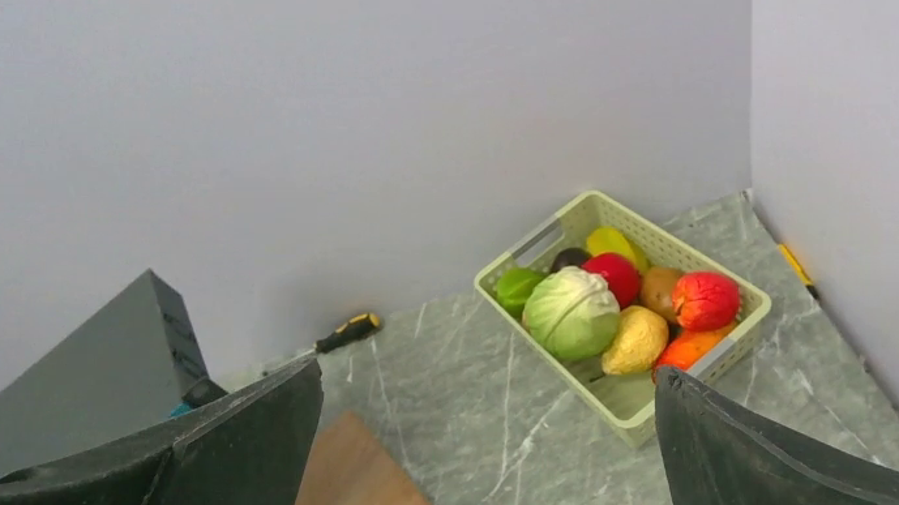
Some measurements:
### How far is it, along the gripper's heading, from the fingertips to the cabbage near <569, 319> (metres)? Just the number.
0.284

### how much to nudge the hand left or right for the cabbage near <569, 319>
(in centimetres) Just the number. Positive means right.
7.1

